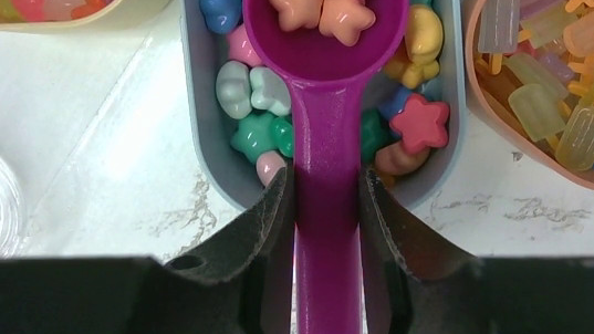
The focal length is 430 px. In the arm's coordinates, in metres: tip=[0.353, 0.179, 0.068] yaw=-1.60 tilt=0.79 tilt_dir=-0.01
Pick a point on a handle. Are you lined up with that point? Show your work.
Handle: pixel (325, 113)
Spot straight below the gripper: (328, 179)
Offset right in the picture ≈ 0.000 m
Offset up in the picture ≈ 0.024 m
Picture right, in the arm's axes = (cos(yaw), sin(yaw)) = (cos(-1.60), sin(-1.60)) = (-0.029, -1.000)
Picture up, in the arm's axes = (-sin(yaw), cos(yaw)) = (1.000, -0.029)
Move = offset right * picture right + offset up * picture up = 0.000 * (-0.029, -1.000) + 0.024 * (1.000, -0.029) = (0.024, -0.001) m
Target = tip + move = (0.353, 0.179) + (0.024, -0.001) = (0.377, 0.178) m
Length of the move = sqrt(0.024^2 + (-0.001)^2) = 0.024 m
Lined up (within 0.02 m)? 0.024 >= 0.02, so no
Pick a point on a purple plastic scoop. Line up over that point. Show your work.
Purple plastic scoop: pixel (325, 73)
Spot straight below the gripper: (328, 179)
Offset right in the picture ≈ 0.000 m
Offset up in the picture ≈ 0.036 m
Picture right, in the arm's axes = (cos(yaw), sin(yaw)) = (cos(-1.60), sin(-1.60)) = (-0.029, -1.000)
Picture up, in the arm's axes = (-sin(yaw), cos(yaw)) = (1.000, -0.029)
Move = offset right * picture right + offset up * picture up = 0.000 * (-0.029, -1.000) + 0.036 * (1.000, -0.029) = (0.036, -0.001) m
Target = tip + move = (0.353, 0.179) + (0.036, -0.001) = (0.389, 0.178) m
Length of the move = sqrt(0.036^2 + (-0.001)^2) = 0.036 m
Lined up before the move (within 0.02 m)? 0.036 >= 0.02, so no
